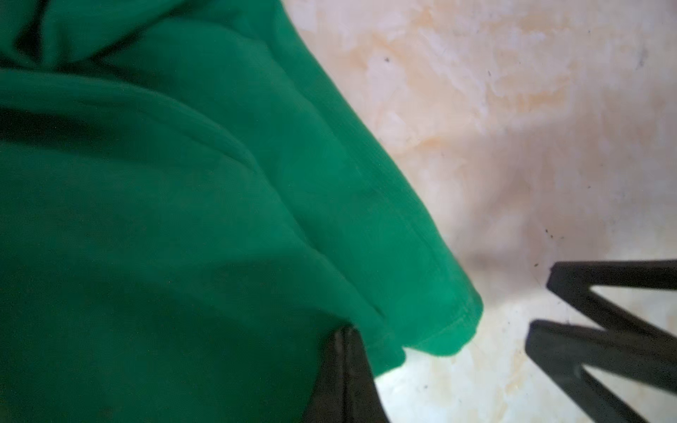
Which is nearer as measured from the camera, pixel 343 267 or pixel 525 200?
pixel 343 267

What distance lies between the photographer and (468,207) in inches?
5.35

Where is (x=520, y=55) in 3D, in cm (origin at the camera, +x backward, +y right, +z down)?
(-15.9, 11.9, -9.7)

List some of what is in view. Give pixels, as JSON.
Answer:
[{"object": "green cloth", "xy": [183, 219]}]

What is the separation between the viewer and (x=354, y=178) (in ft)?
0.353

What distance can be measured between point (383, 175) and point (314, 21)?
0.082 metres

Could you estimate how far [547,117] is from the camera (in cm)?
16.1

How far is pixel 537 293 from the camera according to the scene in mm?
144

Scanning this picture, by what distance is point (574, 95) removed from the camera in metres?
0.171

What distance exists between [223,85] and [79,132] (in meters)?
0.048

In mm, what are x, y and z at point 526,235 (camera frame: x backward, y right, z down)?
(-146, 114, 15)

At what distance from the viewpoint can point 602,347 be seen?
73mm

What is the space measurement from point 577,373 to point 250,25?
0.573ft

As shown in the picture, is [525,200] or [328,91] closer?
[328,91]

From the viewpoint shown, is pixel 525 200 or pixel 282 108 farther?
pixel 525 200

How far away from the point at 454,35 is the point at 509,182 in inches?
3.57

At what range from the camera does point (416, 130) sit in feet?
0.429

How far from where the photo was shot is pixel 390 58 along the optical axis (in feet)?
0.428
